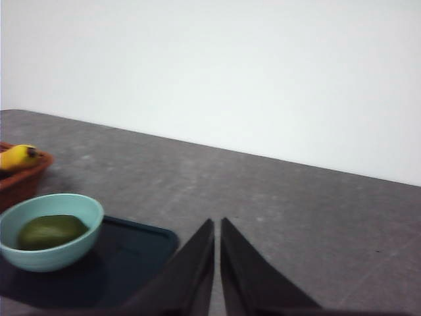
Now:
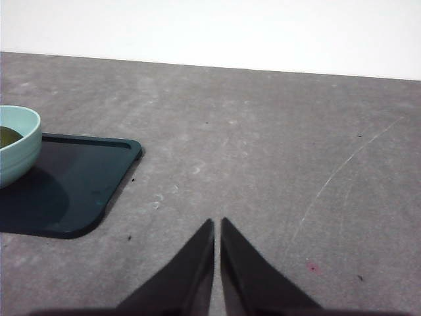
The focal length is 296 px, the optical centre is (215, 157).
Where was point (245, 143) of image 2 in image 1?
[269, 245]
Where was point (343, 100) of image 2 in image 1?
[367, 206]
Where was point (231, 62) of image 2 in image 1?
[264, 151]
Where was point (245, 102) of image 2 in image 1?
[273, 197]
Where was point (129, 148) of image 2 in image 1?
[167, 239]
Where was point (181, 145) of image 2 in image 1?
hidden
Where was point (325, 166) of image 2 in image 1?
[342, 283]
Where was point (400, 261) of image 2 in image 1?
out of view
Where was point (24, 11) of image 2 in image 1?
[94, 90]
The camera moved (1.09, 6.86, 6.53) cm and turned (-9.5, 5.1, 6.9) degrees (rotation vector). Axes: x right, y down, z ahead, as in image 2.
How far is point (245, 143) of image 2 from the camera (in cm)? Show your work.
Same point in image 1: (269, 245)
Lens distortion: small
With the camera's turn undone = (269, 245) rotated by (9.5, -5.1, -6.9) degrees = (248, 188)
Disparity in y = 188 - 143 = 45 px
Pixels from centre = 188 - 157 = 31 px
Depth = (focal length * move down - pixels from centre * move ahead) / disparity = (296 * 6.86 - 31 * 6.53) / 45 = (2030.56 - 202.43) / 45 = 1828.13 / 45 = 40.6 cm
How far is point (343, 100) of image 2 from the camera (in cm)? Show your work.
Same point in image 1: (367, 206)
Lens distortion: small
With the camera's turn undone = (367, 206) rotated by (9.5, -5.1, -6.9) degrees = (336, 140)
Disparity in y = 140 - 100 = 40 px
Pixels from centre = 140 - 157 = -17 px
Depth = (focal length * move down - pixels from centre * move ahead) / disparity = (296 * 6.86 - (-17) * 6.53) / 40 = (2030.56 - (-111.01)) / 40 = 2141.57 / 40 = 53.5 cm
